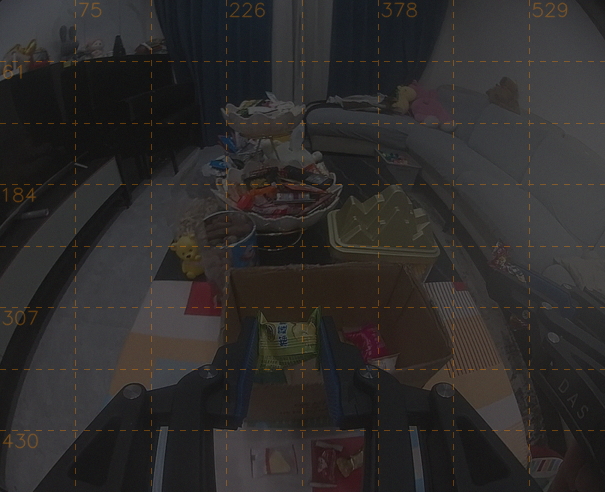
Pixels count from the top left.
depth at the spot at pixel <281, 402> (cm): 21.8
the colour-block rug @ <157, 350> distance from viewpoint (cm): 35.3
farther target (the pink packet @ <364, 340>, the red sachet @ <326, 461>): pink packet
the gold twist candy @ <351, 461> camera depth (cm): 23.6
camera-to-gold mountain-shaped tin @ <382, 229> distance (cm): 41.1
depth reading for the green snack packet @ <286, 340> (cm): 10.9
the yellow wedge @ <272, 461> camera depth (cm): 23.5
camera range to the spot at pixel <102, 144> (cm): 121.8
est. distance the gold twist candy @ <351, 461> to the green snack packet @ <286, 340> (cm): 27.2
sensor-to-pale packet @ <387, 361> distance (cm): 31.8
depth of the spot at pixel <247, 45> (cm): 184.3
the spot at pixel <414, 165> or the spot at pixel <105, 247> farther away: spot at pixel <414, 165>
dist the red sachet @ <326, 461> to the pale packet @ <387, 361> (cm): 16.0
